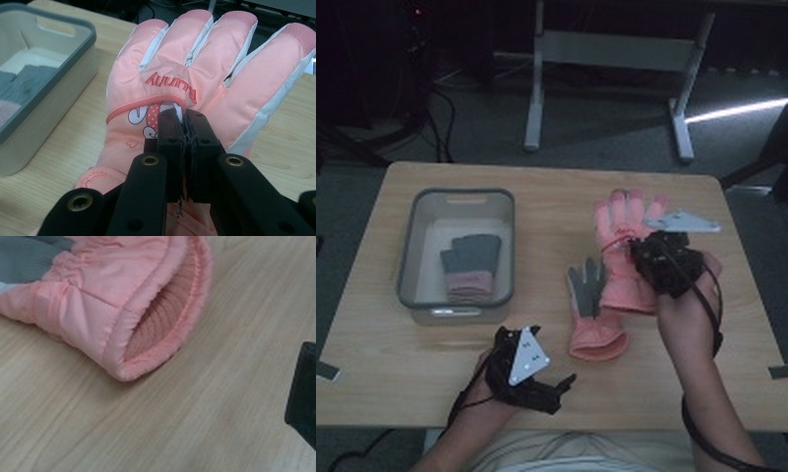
Q: The spot at (25, 335) from the palm-up glove at (65, 274), distance? No need to be exact. Spell it out.
A: Two inches
Q: The spot at (166, 415) from the spot at (75, 357), distance? No need to be exact. Spell it out.
A: Two inches
Q: The spot at (93, 322) from the spot at (247, 421), distance? No need to be exact. Spell it out.
A: Three inches
Q: I'd like the distance from the camera to the spot at (75, 357). No need to be exact. Spell it out.
A: Seven inches
Q: Estimate how far from the lens the palm-up glove at (65, 274) is. No need to be exact. Spell it out.
A: Six inches
